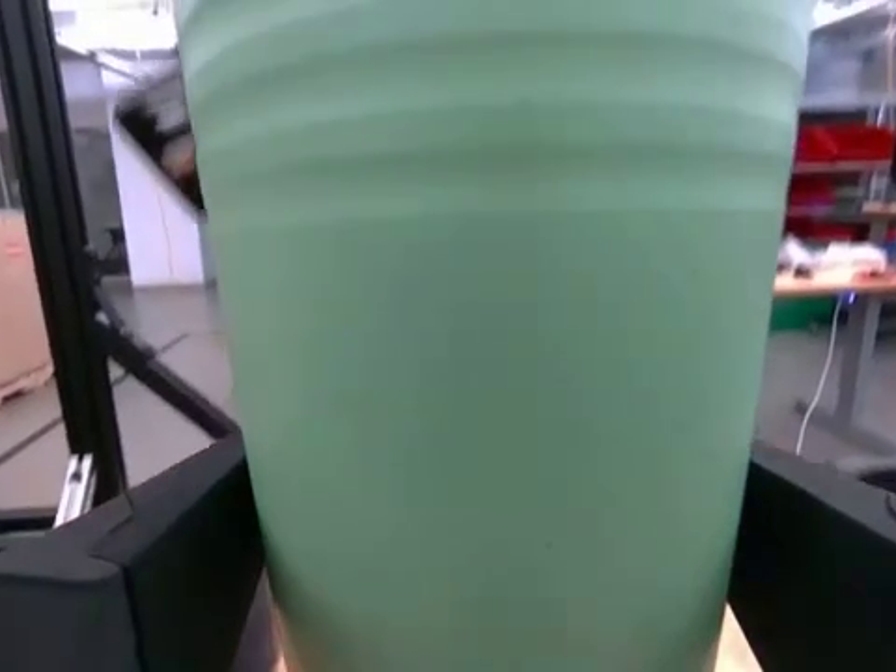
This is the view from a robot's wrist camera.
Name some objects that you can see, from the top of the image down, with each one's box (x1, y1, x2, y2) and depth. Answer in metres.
1. red storage bin: [795, 123, 896, 164]; 4.219 m
2. red storage bin: [788, 175, 838, 209]; 4.379 m
3. black metal frame: [91, 258, 241, 441]; 0.525 m

